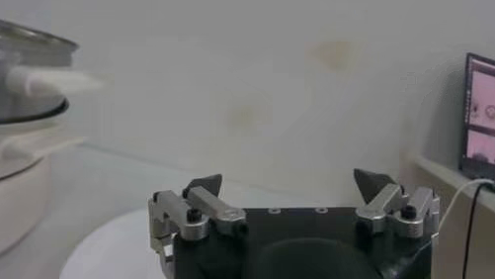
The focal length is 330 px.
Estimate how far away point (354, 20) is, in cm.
69.6
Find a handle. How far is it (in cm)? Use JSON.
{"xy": [32, 81], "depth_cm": 27.5}
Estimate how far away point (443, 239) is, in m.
0.57
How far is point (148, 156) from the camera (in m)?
0.68
